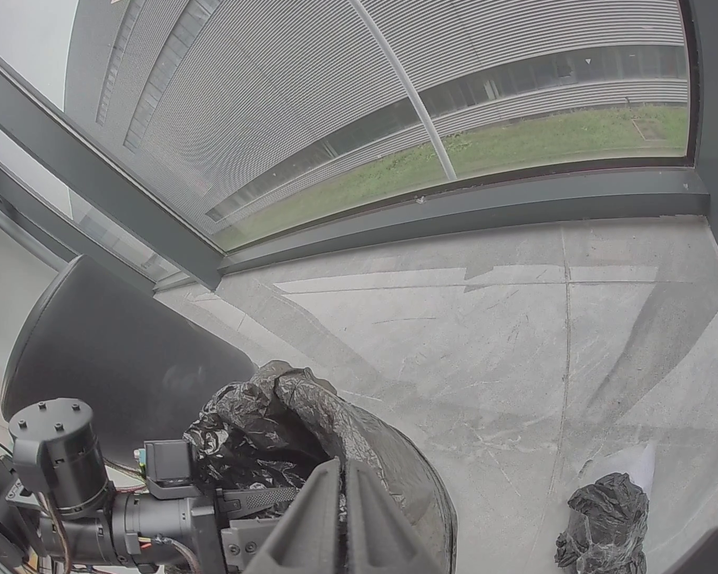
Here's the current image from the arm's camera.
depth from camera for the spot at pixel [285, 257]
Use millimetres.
813 mm
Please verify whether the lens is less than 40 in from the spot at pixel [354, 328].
yes
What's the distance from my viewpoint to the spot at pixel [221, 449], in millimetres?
196 mm
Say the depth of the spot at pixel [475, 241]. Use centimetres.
48 cm
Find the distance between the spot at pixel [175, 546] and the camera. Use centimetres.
10 cm
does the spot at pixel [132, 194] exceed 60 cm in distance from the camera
yes
